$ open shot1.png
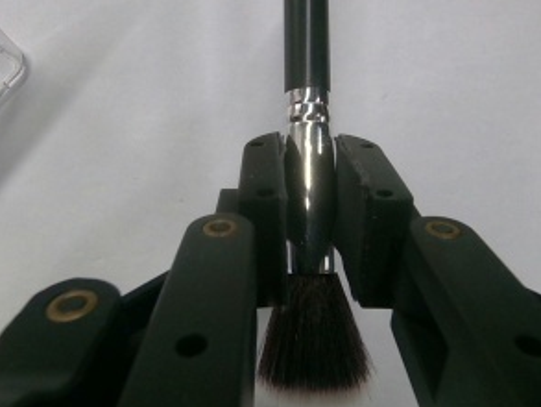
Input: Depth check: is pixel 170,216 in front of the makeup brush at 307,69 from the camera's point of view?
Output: no
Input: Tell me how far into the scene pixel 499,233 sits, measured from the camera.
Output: roughly 14.9 centimeters
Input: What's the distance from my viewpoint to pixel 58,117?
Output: roughly 14.5 centimeters
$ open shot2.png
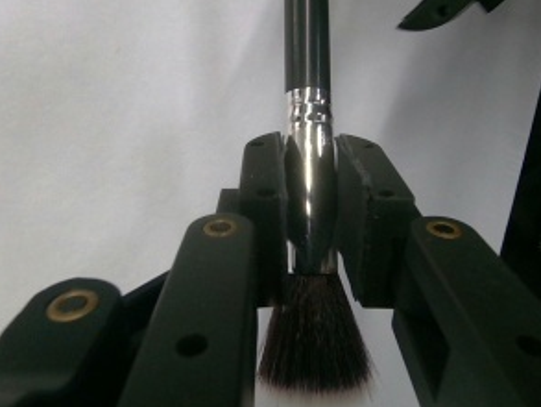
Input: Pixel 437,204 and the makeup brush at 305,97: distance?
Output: roughly 9.4 centimeters
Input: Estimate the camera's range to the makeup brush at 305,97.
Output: roughly 10.1 centimeters
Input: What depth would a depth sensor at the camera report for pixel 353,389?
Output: roughly 9.0 centimeters
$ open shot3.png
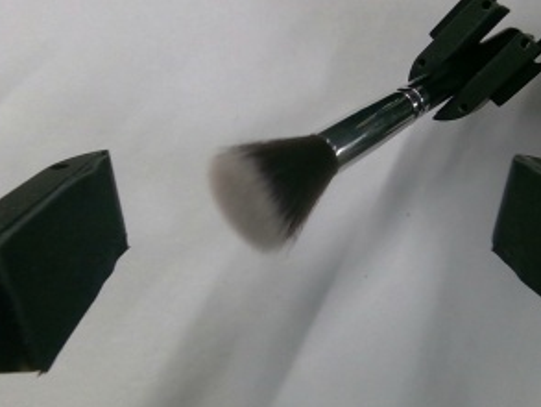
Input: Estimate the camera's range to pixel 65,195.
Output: roughly 7.2 centimeters
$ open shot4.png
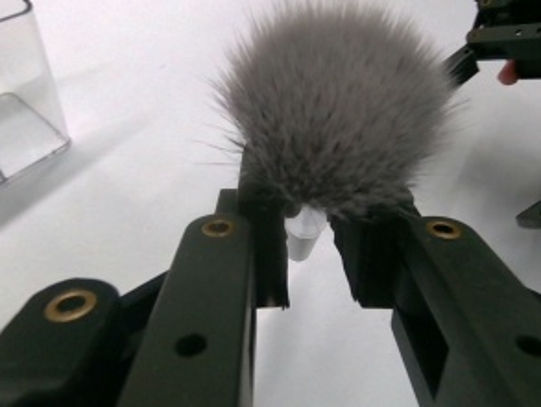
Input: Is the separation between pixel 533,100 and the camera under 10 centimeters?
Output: no
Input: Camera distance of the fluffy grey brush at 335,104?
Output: roughly 8.2 centimeters
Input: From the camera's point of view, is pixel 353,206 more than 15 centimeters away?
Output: no
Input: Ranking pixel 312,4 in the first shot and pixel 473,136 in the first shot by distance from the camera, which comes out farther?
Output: pixel 473,136 in the first shot
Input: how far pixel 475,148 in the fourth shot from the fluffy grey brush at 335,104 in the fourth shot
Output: roughly 27.4 centimeters
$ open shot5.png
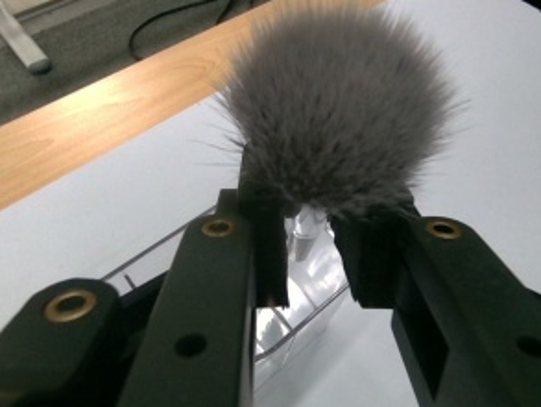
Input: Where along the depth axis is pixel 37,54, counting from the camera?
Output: roughly 130.0 centimeters
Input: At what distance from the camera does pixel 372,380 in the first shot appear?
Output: roughly 13.6 centimeters
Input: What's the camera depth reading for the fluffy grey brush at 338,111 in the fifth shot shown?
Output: roughly 8.2 centimeters
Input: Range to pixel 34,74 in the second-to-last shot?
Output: roughly 19.1 centimeters
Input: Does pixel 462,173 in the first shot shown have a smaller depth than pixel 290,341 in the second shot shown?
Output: no
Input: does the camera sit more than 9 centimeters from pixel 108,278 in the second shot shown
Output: yes
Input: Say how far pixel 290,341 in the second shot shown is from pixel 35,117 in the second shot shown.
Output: roughly 13.2 centimeters
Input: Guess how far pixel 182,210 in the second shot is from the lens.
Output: roughly 15.5 centimeters
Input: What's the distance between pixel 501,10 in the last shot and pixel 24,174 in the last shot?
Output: roughly 51.7 centimeters
